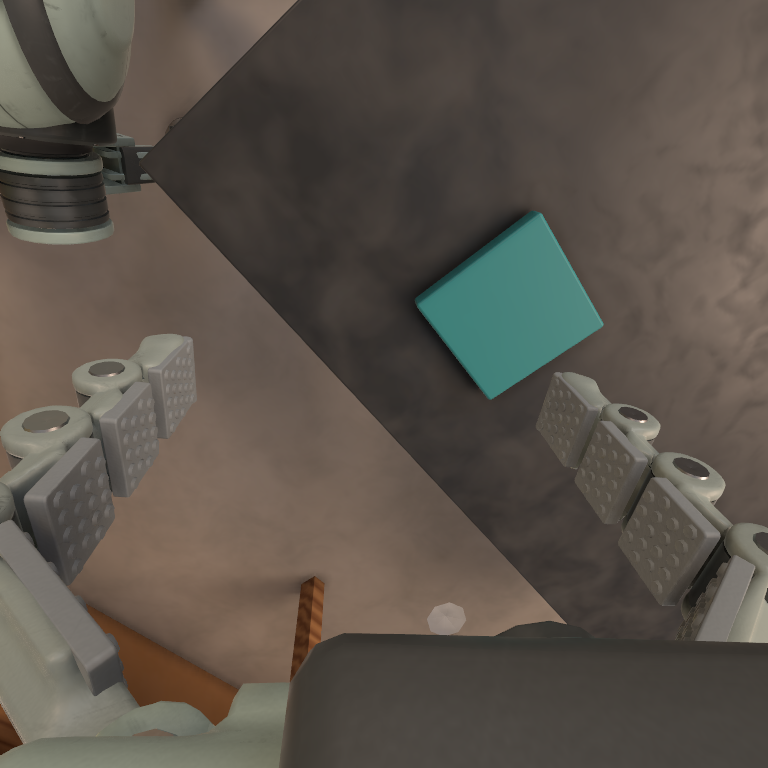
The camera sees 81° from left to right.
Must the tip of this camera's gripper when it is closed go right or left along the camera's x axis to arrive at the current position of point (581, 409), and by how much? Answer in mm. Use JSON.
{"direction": "right", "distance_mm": 60}

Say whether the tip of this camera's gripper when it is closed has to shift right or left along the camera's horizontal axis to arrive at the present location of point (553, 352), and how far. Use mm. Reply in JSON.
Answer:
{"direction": "right", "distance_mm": 111}

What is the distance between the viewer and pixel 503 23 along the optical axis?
0.220 metres

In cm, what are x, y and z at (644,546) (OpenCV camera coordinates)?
(6.0, 3.7, 10.4)

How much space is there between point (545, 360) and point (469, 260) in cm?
8.3

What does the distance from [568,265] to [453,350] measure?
0.272ft

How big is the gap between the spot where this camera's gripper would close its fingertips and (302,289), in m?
0.146

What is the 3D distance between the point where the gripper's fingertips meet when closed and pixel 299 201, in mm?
151

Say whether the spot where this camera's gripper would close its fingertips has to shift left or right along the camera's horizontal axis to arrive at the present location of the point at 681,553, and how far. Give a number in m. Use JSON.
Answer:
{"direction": "right", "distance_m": 0.064}

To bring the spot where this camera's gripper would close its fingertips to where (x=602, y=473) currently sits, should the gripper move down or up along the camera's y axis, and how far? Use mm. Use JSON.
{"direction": "down", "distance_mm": 24}

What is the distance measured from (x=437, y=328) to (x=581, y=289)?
0.089 meters

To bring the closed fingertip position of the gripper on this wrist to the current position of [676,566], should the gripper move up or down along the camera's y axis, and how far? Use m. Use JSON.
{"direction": "down", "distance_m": 0.038}

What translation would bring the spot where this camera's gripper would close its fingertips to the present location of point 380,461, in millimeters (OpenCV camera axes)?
(-8, 219, 1122)

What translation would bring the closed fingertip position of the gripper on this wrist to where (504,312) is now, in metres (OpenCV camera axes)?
(0.076, -0.044, 0.125)

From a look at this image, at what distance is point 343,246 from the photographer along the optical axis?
0.867 ft

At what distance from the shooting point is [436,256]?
0.270 metres

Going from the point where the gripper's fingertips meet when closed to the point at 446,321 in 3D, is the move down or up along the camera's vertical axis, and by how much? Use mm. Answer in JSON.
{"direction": "up", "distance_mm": 38}

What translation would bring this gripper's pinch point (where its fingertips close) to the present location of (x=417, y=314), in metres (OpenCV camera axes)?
(0.024, -0.044, 0.137)

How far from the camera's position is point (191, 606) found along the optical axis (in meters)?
1.505

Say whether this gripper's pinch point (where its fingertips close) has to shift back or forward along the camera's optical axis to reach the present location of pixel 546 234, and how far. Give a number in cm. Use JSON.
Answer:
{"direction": "forward", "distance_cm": 10.5}
